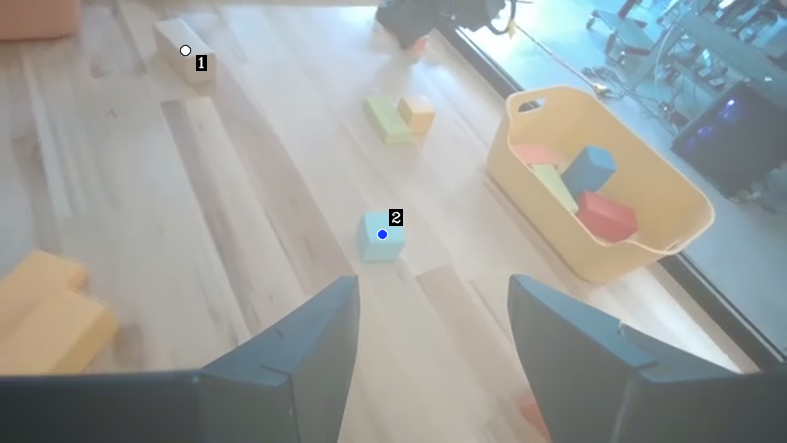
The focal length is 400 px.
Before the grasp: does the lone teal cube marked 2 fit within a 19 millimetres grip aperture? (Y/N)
N
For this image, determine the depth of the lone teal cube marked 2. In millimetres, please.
306 millimetres
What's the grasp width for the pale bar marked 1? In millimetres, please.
38 millimetres
